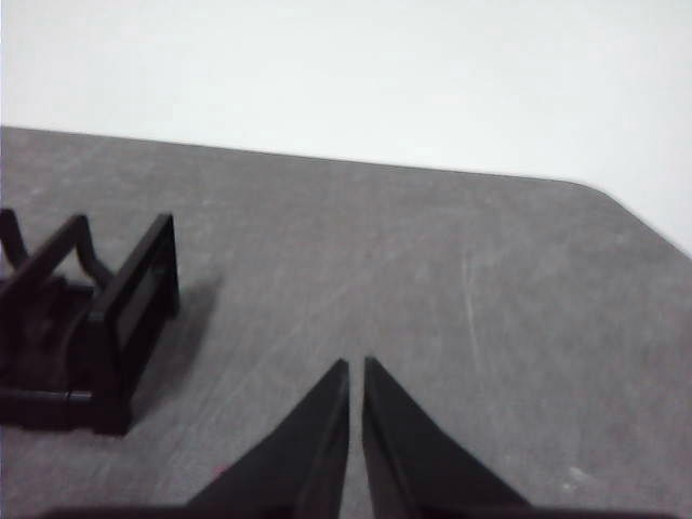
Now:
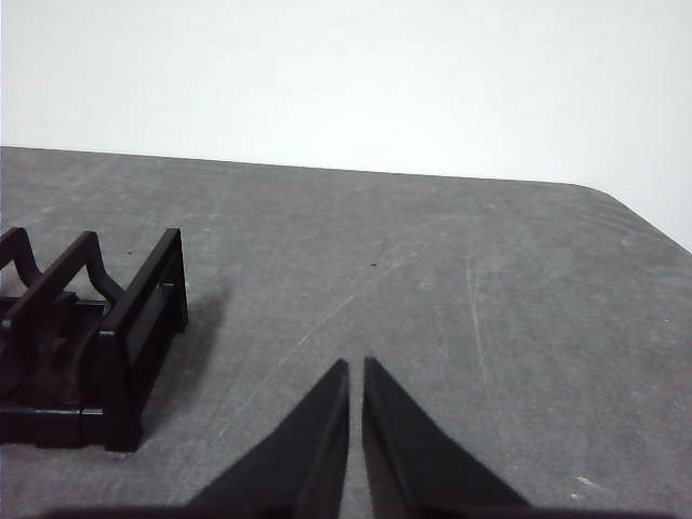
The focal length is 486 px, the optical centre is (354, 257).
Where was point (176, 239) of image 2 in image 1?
[169, 225]
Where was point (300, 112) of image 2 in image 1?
[296, 101]
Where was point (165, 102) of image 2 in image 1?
[160, 86]
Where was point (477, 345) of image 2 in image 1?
[471, 337]
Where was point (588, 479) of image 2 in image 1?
[580, 470]
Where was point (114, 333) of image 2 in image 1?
[103, 317]
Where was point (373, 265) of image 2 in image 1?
[368, 256]
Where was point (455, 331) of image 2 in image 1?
[450, 323]
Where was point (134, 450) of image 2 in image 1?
[124, 434]
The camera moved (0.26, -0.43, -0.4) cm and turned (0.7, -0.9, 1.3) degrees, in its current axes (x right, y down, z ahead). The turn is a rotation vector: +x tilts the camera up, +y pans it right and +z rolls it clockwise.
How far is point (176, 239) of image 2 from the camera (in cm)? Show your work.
Match in image 1: (169, 225)
Lens distortion: small
Corrected for the turn = (169, 225) rotated by (-0.7, 0.9, -1.3) degrees = (177, 235)
Shift in y = 235 - 239 = -4 px, too small to triangulate
Depth: about 32.9 cm
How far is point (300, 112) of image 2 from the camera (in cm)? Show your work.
Match in image 1: (296, 101)
Lens distortion: small
Corrected for the turn = (296, 101) rotated by (-0.7, 0.9, -1.3) degrees = (300, 109)
Shift in y = 109 - 112 = -3 px, too small to triangulate
Depth: about 69.4 cm
